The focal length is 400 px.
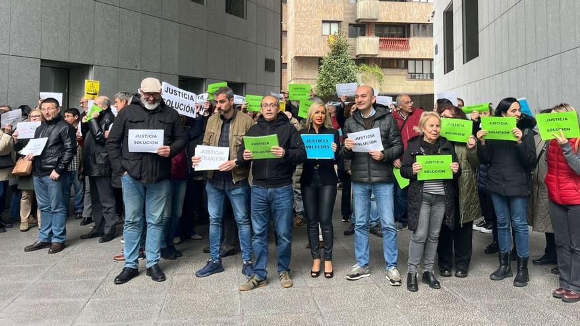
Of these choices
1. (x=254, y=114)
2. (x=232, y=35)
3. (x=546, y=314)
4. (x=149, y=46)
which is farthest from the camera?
(x=232, y=35)

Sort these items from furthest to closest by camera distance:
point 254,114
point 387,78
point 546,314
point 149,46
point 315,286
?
point 387,78 > point 149,46 > point 254,114 > point 315,286 > point 546,314

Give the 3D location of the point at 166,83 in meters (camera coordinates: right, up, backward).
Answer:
(-1.95, 1.25, -6.33)

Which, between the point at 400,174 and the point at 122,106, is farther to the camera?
the point at 122,106

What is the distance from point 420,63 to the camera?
40531 mm

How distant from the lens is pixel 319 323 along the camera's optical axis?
388 centimetres

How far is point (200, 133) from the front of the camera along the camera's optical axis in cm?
661

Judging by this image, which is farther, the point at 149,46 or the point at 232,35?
the point at 232,35

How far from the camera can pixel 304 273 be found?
5.29 metres

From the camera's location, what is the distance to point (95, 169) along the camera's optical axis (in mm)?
6973

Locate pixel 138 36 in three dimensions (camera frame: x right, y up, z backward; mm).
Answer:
(-4723, 3934, -12484)

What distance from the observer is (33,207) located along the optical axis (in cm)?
841

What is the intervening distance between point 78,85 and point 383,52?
3338 centimetres

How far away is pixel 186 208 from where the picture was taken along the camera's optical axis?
22.6 ft

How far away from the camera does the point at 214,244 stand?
527 centimetres

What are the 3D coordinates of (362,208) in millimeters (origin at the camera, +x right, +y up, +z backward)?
(915, -576, -5090)

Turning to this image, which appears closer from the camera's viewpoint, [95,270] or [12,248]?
[95,270]

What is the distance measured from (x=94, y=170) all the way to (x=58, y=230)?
45.0 inches

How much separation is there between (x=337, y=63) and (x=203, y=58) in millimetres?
22260

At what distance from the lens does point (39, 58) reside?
10211 mm

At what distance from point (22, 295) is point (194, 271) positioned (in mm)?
1946

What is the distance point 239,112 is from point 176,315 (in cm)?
258

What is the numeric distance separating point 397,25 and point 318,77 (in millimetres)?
10869
